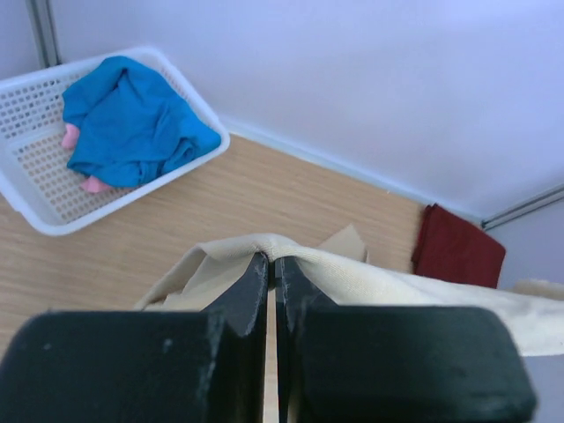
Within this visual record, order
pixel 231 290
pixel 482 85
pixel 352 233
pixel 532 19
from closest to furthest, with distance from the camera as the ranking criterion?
pixel 231 290
pixel 532 19
pixel 482 85
pixel 352 233

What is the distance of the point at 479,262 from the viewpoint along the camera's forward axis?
863mm

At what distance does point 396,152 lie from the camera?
0.829 meters

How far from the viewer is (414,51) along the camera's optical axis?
0.604m

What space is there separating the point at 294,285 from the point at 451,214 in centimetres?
90.3

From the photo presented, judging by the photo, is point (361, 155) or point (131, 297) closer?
point (131, 297)

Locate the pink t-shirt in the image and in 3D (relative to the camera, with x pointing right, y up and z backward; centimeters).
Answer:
(71, 136), at (-37.0, 13.6, -60.2)

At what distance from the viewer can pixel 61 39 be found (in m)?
0.661

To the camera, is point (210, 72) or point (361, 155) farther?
point (361, 155)

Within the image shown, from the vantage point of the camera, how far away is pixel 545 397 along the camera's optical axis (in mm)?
769

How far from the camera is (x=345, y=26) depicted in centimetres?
57.9

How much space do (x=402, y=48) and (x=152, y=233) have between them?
1.800ft

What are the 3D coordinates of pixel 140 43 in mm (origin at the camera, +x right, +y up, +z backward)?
(-270, 323, -651)

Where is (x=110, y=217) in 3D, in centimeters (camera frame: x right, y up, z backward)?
(-30.1, -0.7, -60.2)

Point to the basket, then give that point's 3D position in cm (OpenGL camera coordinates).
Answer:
[35,207], at (-35.9, 0.9, -49.7)

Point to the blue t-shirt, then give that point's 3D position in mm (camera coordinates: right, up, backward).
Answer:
[133, 123], at (-257, 154, -591)

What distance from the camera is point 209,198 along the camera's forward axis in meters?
0.694

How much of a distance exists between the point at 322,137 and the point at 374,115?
0.439 ft

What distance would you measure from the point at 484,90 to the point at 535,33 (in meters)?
0.117

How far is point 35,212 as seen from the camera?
471 mm
